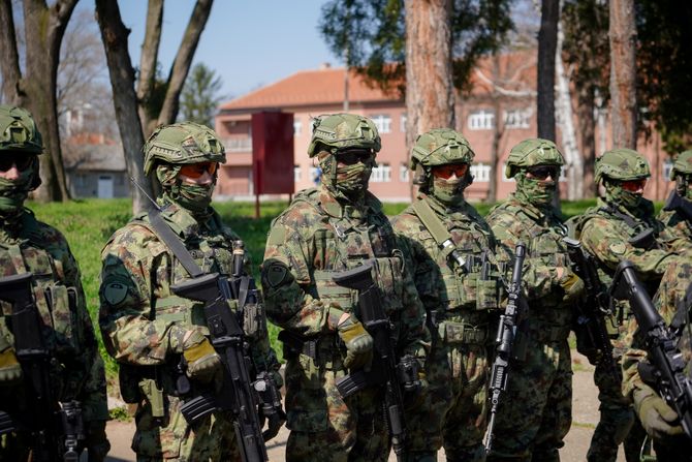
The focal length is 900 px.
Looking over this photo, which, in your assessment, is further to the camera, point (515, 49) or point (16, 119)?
point (515, 49)

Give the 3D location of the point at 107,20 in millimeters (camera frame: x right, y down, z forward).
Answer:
(-3168, -2804, 11914)

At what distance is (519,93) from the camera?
3706cm

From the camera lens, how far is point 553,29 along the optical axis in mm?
14344

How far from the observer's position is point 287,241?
4980 mm

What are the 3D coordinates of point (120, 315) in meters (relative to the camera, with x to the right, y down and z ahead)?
(-1.10, 0.41, 4.35)

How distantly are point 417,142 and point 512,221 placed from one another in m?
0.96

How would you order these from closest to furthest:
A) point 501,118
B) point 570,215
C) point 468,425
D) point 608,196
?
point 468,425 → point 608,196 → point 570,215 → point 501,118

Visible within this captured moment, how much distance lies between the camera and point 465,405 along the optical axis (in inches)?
231

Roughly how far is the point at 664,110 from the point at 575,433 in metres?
11.5

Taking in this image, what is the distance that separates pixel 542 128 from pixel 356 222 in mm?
9781

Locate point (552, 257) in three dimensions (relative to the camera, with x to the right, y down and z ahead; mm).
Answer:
(1476, 192, 6414)

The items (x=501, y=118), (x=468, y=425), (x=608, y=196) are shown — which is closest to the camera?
(x=468, y=425)

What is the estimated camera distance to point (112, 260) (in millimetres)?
4406

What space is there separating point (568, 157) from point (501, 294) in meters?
36.8

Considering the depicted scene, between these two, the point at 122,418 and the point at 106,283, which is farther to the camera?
the point at 122,418

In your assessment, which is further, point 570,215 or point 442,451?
point 570,215

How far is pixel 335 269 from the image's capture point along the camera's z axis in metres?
5.02

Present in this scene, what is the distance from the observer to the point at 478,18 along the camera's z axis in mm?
19109

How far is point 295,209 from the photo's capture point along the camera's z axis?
5105mm

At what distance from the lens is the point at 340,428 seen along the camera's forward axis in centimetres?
491

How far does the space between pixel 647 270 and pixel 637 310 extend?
1.82 m

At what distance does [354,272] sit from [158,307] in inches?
41.2
